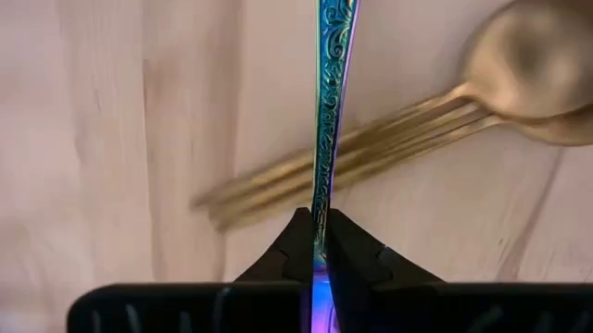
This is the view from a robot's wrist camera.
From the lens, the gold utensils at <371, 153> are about 12.7 cm away.
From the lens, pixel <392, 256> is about 7.0 cm away.
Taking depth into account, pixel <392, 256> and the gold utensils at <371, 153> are 6.4 cm apart.
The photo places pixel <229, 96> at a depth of 13.8 cm.
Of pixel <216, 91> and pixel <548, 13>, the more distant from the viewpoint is pixel <216, 91>.
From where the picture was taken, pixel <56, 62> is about 15.4 cm away.
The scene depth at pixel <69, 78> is 15.5 cm.
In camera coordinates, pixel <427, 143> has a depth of 12.0 cm.
